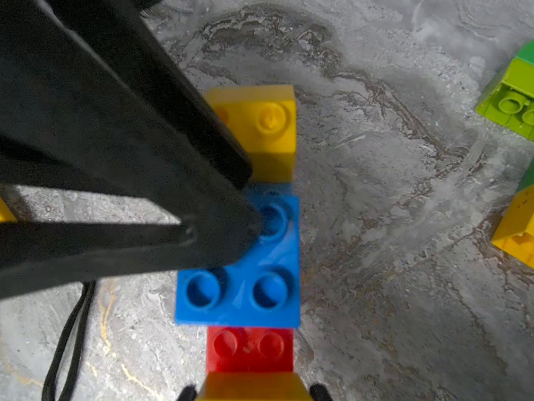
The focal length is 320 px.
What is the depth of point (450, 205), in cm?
21.5
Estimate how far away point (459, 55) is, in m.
0.241
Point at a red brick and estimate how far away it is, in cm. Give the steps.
Pixel: (239, 348)
Edges: (207, 349), (292, 349)
Apparent size = 292 - 207 = 85 px
Real size ≈ 2.7 cm
Distance = focal length * real size / apparent size = 320 * 2.7 / 85 = 10.2 cm
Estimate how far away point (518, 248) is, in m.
0.199
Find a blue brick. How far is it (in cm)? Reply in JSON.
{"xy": [248, 293], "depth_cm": 7.8}
